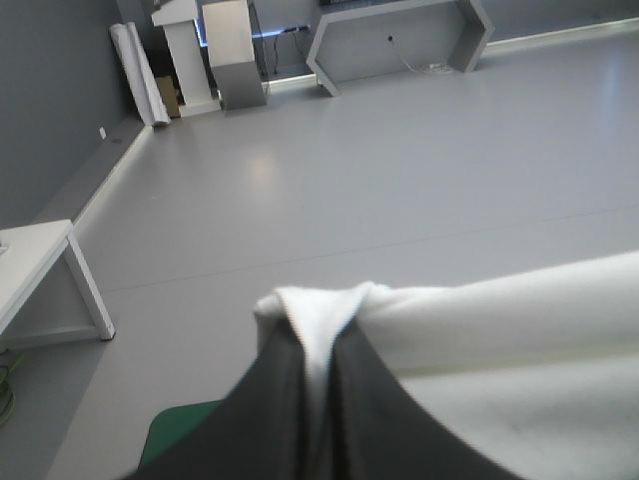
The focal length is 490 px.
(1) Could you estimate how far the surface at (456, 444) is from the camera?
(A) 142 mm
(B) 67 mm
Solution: B
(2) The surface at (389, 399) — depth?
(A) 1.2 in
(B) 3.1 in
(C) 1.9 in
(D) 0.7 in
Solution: B
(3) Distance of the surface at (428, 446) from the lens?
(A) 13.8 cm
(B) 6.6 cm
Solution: B
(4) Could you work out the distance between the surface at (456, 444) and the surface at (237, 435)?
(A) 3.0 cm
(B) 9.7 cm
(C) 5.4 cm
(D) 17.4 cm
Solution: A
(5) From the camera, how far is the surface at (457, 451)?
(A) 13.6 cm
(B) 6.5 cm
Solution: B
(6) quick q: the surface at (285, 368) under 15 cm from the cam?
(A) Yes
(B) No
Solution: A
